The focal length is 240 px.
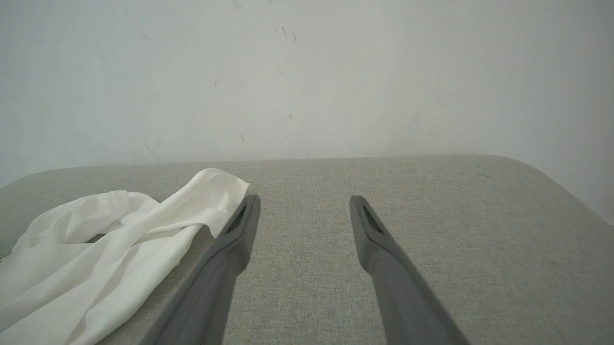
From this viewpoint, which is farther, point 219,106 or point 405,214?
point 219,106

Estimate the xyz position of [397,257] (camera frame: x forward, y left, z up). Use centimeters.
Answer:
(7.4, -2.9, -2.7)

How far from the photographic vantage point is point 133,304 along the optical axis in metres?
0.202

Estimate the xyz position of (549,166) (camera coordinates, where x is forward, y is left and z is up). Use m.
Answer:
(0.533, -0.577, 0.013)

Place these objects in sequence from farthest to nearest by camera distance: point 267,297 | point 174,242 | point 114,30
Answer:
1. point 114,30
2. point 174,242
3. point 267,297

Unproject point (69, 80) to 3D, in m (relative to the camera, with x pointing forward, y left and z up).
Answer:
(0.532, 0.556, 0.219)

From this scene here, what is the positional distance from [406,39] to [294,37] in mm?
205

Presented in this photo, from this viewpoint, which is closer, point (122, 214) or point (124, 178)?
point (122, 214)

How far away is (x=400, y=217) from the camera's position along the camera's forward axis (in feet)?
0.917

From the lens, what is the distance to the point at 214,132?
1.881ft

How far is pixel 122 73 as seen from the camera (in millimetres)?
511

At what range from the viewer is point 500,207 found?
0.291 meters

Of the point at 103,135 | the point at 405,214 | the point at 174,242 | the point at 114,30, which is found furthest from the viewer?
the point at 103,135

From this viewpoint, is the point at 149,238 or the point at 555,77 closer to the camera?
the point at 149,238

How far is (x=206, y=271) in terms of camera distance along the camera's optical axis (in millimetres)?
70

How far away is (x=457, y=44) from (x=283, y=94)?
34.0cm

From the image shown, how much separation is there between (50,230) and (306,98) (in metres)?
0.442

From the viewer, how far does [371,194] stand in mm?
321

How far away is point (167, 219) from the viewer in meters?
0.271

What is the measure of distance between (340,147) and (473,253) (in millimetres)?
368

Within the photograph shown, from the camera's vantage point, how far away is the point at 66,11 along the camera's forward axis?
1.465ft

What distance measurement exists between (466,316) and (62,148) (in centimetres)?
96.9

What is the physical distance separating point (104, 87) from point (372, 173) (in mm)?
629
